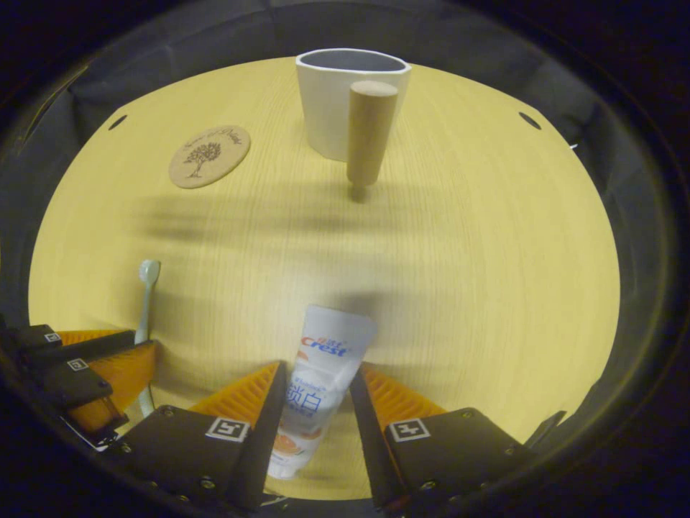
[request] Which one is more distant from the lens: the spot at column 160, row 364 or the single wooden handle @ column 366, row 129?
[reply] The spot at column 160, row 364
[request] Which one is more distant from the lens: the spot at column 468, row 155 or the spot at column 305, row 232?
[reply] The spot at column 468, row 155
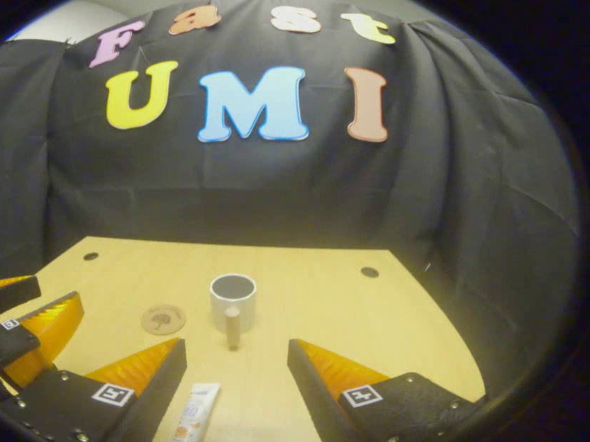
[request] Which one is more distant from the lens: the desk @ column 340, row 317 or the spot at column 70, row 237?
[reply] The spot at column 70, row 237
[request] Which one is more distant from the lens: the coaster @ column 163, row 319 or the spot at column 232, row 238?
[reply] The spot at column 232, row 238
